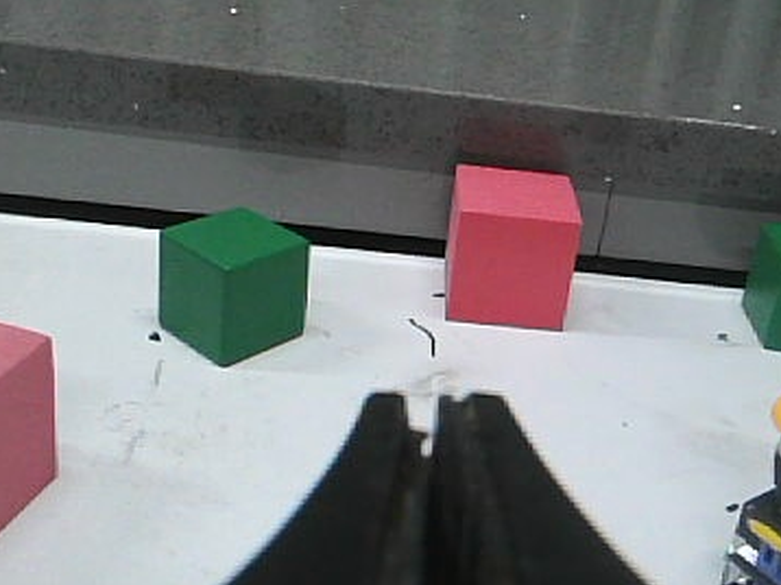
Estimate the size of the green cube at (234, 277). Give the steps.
Real size ~ 6.9 cm
Edge pixels: (234, 210), (234, 361)
Apparent size = 361 - 210 = 151 px
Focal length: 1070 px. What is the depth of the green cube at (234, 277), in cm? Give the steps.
Depth = focal length * real size / apparent size = 1070 * 6.9 / 151 = 48.9 cm
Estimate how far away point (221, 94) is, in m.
0.551
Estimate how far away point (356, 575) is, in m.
0.075
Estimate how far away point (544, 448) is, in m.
0.440
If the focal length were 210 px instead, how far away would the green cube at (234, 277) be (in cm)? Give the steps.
Depth = focal length * real size / apparent size = 210 * 6.9 / 151 = 9.6 cm
